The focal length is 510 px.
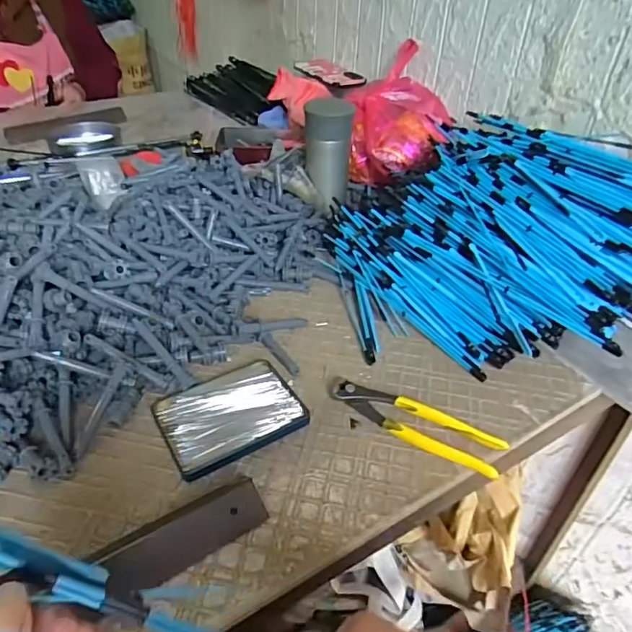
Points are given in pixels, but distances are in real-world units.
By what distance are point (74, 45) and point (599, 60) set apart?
123.7 centimetres

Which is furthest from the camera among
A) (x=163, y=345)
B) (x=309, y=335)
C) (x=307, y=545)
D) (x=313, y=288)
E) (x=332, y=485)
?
(x=313, y=288)

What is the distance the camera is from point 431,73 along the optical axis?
2.756 ft

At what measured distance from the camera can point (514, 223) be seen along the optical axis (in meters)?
0.56

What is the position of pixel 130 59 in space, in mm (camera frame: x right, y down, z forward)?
(-699, -966, 1910)

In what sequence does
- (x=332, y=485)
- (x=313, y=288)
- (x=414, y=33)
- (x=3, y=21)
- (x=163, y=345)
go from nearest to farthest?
(x=332, y=485) → (x=163, y=345) → (x=313, y=288) → (x=414, y=33) → (x=3, y=21)

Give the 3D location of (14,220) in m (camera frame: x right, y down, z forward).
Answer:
(-0.354, -0.112, 0.595)

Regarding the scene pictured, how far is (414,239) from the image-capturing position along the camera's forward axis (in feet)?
2.04

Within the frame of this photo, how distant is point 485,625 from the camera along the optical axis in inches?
32.30

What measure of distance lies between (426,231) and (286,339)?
21.7 cm

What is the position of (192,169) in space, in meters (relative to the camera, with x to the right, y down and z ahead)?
(-0.185, -0.220, 0.763)

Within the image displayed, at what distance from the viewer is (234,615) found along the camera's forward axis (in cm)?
35.3

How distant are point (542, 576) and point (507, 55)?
36.36 inches

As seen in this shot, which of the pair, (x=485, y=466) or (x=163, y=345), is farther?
(x=163, y=345)

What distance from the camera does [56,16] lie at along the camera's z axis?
123.1cm

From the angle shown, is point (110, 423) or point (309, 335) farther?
point (309, 335)

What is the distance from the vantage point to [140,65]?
1.93 metres

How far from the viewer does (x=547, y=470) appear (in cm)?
90.1

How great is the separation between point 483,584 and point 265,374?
596 millimetres

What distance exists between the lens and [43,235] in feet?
1.88

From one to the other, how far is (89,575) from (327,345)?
37.9 centimetres

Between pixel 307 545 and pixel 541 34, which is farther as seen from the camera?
pixel 541 34

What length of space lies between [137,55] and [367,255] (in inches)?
68.13
